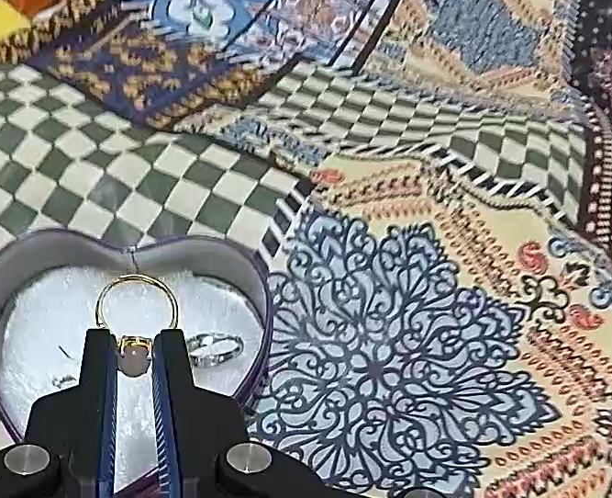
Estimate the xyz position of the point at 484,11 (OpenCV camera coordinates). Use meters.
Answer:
(0.185, -0.215, 0.496)

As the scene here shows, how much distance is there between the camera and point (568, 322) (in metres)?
0.226

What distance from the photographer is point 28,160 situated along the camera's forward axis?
22.5 cm

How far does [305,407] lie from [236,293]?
50 mm

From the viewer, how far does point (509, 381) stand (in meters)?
0.204

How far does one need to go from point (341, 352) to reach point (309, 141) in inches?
4.77

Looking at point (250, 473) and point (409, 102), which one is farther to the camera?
point (409, 102)

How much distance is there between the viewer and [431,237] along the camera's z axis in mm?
248

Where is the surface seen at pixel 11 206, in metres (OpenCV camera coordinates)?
(-0.123, -0.018, 0.216)

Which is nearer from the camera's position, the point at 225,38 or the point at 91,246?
the point at 91,246

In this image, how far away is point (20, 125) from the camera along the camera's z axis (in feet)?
0.760

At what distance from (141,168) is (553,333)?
0.628ft

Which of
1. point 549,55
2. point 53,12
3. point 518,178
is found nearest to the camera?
point 518,178

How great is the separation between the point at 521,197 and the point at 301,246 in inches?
4.87

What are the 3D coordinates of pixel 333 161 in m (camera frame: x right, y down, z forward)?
(0.014, -0.042, 0.279)

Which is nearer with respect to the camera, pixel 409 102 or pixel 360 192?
pixel 360 192

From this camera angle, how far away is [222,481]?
78 mm

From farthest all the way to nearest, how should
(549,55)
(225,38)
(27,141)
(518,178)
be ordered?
(549,55) → (225,38) → (518,178) → (27,141)

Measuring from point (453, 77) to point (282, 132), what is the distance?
0.201 m

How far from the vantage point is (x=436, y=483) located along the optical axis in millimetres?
167

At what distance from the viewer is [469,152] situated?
28.9 cm

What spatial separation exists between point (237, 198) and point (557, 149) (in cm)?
19.7

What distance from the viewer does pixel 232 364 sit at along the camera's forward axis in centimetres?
17.6
